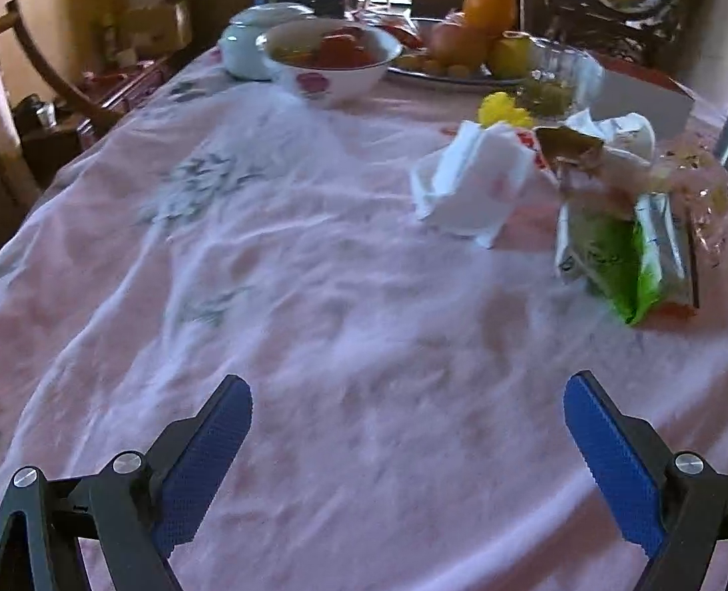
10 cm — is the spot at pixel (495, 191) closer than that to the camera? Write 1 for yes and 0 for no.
0
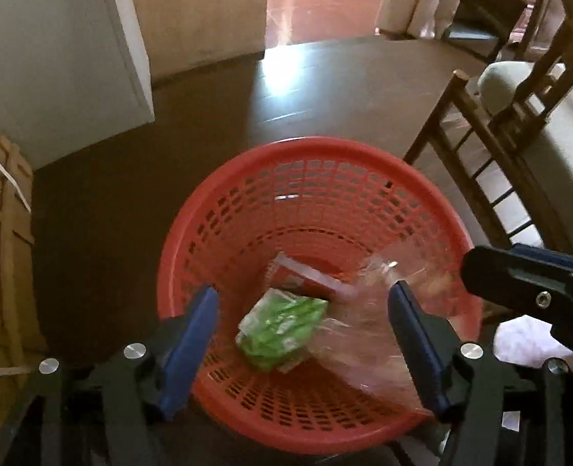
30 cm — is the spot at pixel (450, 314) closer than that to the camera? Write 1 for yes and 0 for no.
1
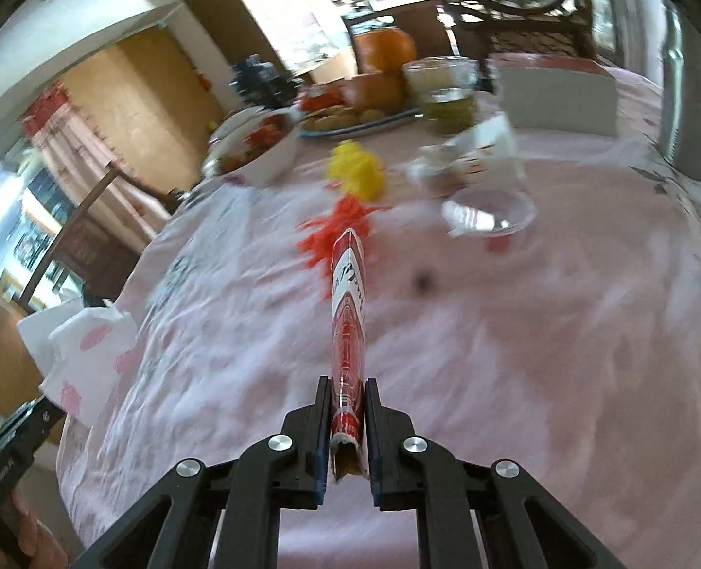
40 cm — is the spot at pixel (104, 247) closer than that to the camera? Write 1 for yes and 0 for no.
0
